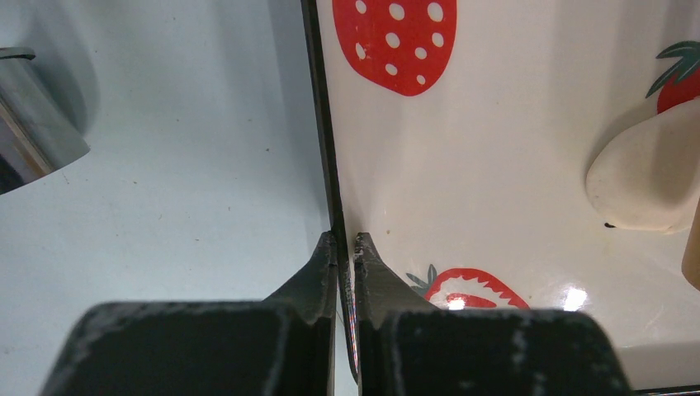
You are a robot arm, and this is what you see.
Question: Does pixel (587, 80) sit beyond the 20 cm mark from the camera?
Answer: no

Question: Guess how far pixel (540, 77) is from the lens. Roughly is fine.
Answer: Roughly 13 cm.

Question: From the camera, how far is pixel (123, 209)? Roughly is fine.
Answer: Looks like 15 cm.

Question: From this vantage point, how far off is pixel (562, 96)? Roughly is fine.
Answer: Roughly 14 cm.

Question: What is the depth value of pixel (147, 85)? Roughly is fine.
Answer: Depth: 13 cm.

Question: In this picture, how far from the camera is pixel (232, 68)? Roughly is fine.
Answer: 13 cm or so.

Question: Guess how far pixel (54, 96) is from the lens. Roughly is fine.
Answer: It's roughly 13 cm from the lens.

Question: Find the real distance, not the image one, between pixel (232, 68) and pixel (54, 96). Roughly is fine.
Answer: About 7 cm.

